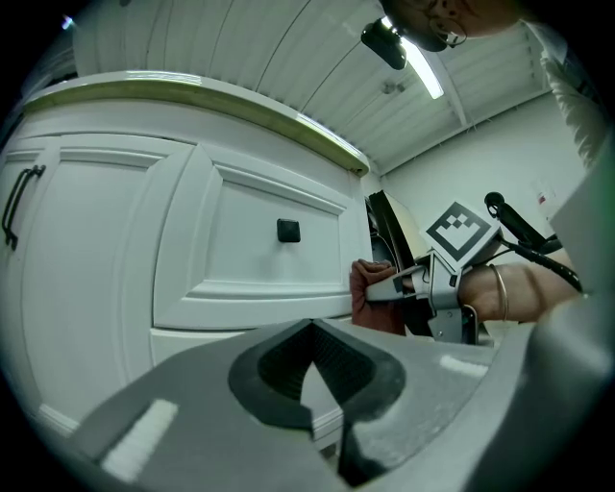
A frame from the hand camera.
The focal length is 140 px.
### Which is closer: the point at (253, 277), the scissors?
scissors not found

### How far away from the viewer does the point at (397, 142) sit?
1.984 m

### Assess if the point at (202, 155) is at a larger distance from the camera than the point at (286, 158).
no

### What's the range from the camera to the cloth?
0.188 m

